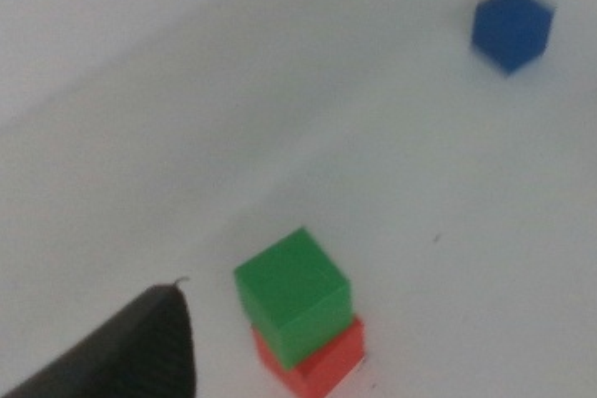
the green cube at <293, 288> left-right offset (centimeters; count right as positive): -6.3
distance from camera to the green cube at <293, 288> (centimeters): 43.3
